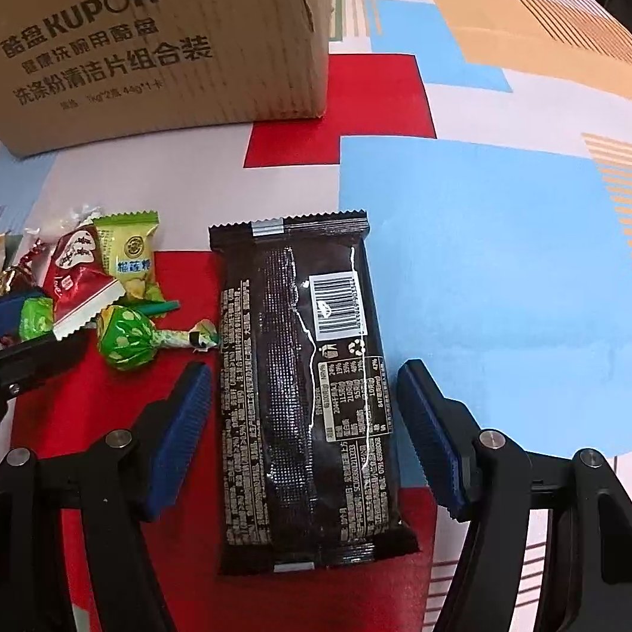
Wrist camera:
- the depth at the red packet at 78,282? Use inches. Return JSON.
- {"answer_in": 5.1}
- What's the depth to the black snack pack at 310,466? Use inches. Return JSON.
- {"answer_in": 3.8}
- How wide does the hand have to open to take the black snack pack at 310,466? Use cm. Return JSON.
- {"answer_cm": 5.2}
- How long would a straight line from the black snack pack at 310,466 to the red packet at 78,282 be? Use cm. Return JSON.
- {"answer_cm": 11.2}
